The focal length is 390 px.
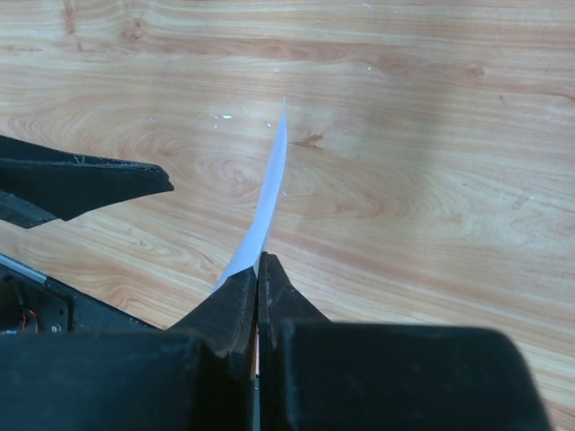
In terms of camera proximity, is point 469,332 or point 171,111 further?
point 171,111

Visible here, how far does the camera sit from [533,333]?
248 millimetres

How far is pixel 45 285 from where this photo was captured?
431 millimetres

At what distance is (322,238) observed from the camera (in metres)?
0.293

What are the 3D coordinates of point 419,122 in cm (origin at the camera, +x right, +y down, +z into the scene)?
(8.5, -6.0, 25.6)

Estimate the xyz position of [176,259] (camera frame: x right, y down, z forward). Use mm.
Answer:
(-103, 40, 352)

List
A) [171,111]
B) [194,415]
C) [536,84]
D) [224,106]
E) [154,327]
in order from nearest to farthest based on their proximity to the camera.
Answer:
[194,415] < [536,84] < [224,106] < [171,111] < [154,327]

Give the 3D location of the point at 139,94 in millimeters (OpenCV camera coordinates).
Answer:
(-135, -110, 341)

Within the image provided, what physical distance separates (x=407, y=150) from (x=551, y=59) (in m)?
0.089

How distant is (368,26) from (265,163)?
0.119 metres

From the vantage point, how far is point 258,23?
0.288 m

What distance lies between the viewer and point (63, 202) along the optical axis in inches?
6.43

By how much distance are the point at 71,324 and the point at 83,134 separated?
21.4cm

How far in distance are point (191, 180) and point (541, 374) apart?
0.937 ft

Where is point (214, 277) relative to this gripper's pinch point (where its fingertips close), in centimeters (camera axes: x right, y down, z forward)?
(-4.8, 3.7, 18.9)

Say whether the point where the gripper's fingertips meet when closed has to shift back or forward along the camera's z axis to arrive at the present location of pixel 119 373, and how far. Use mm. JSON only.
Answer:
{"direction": "back", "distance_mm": 118}

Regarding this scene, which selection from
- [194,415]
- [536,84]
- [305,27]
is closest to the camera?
[194,415]

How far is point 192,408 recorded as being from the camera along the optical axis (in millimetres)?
33

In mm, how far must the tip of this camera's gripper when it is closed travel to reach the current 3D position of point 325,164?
152

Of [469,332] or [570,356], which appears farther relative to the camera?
[570,356]

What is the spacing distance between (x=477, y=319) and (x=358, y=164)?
0.127m

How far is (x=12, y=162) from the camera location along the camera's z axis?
134 mm

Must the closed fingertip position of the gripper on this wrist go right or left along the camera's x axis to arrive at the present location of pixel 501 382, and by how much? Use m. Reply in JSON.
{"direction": "right", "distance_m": 0.035}

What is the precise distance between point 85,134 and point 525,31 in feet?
1.219

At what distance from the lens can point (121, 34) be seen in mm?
340

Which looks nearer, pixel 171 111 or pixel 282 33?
pixel 282 33

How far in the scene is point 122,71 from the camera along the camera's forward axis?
345 mm
